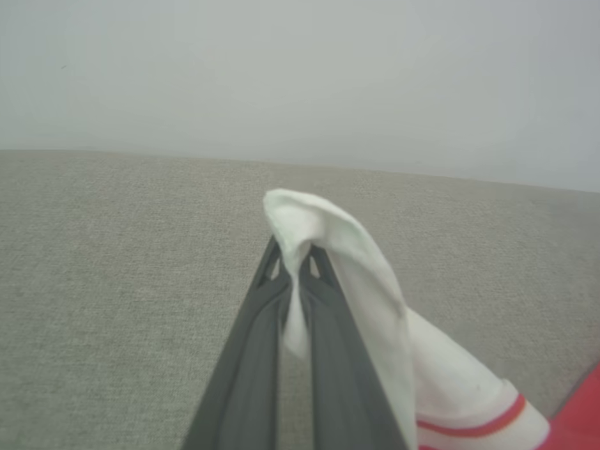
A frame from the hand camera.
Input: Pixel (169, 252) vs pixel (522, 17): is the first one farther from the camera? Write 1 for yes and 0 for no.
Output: 0
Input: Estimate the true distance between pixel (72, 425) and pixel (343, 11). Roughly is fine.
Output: approximately 20 in
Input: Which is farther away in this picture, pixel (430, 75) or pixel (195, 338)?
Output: pixel (430, 75)
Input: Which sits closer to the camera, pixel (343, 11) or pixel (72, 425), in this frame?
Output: pixel (72, 425)
